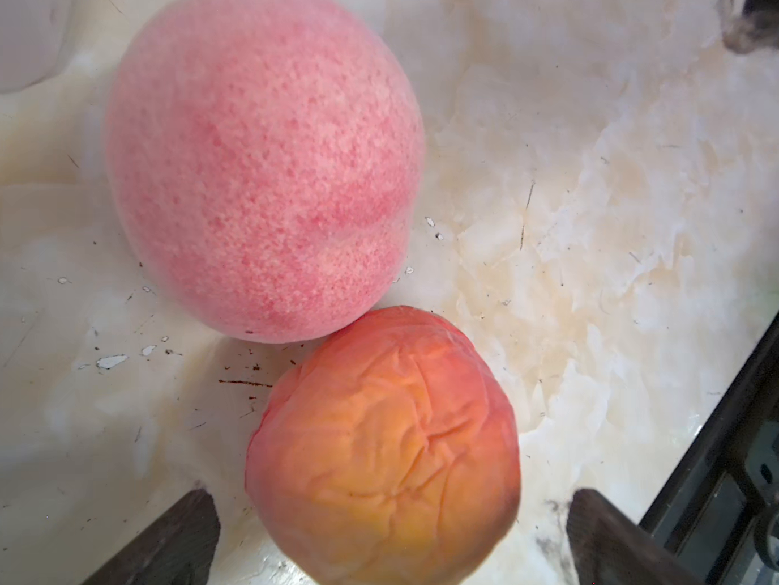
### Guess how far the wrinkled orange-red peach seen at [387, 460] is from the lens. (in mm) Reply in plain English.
Looking through the camera, the wrinkled orange-red peach seen at [387, 460] is about 81 mm away.

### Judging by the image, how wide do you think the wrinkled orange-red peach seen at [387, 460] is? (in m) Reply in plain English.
The breadth of the wrinkled orange-red peach seen at [387, 460] is about 0.063 m.

